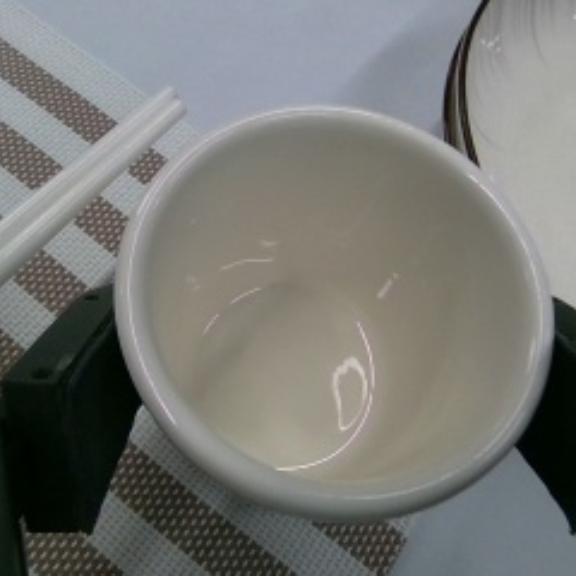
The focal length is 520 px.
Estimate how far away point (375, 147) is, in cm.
8.9
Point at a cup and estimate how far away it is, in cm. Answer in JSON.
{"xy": [334, 298], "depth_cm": 11.5}
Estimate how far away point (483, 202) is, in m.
0.084
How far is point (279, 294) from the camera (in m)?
0.116
